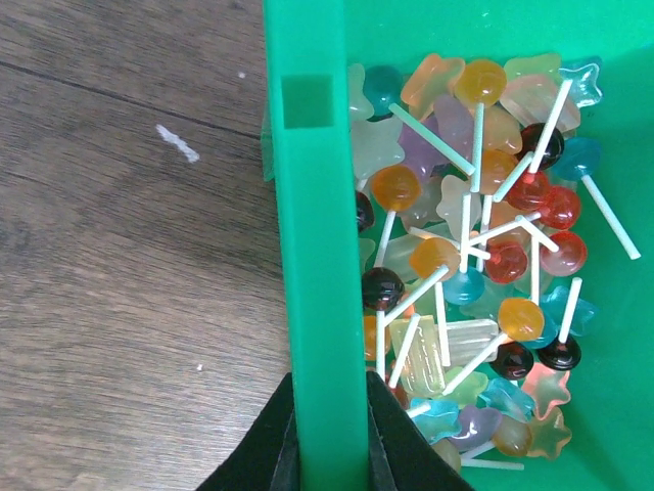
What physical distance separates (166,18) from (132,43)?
0.01 meters

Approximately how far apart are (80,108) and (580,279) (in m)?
0.17

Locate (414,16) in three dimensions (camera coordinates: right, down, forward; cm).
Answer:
(2.3, -6.3, 10.9)

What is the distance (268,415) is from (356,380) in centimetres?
1.9

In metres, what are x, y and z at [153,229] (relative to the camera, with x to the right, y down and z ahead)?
(-0.055, -0.006, 0.124)

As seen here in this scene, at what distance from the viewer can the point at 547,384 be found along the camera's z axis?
0.14m

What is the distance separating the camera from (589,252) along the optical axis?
5.45 inches

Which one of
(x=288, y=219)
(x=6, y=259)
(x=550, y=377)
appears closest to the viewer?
(x=288, y=219)

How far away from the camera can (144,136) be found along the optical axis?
0.395ft

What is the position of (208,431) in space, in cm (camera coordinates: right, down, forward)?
(-4.1, 6.2, 13.5)

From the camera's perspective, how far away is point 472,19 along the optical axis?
0.11 metres

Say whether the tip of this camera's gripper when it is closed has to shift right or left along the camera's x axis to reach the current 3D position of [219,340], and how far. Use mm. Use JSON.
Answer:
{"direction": "left", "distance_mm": 38}

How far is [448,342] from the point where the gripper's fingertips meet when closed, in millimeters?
50

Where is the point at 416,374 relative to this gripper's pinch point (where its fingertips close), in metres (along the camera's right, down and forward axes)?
(0.027, 0.006, 0.034)

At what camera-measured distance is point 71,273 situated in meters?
0.12

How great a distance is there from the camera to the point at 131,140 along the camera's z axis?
12.0 centimetres

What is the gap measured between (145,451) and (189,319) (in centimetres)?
4.7

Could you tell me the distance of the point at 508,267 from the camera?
0.423 feet

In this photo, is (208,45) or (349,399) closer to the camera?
(349,399)

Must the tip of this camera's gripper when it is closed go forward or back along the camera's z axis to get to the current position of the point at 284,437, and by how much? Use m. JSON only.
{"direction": "back", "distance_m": 0.033}

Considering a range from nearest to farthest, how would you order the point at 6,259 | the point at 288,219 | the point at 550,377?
the point at 288,219, the point at 6,259, the point at 550,377

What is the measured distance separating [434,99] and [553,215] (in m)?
0.05

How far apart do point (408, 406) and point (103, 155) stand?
0.12 meters

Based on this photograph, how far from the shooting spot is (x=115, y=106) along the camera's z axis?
118 millimetres

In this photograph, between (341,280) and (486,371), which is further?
(486,371)

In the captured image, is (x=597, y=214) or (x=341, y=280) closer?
(x=341, y=280)

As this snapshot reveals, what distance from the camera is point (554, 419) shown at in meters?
0.14
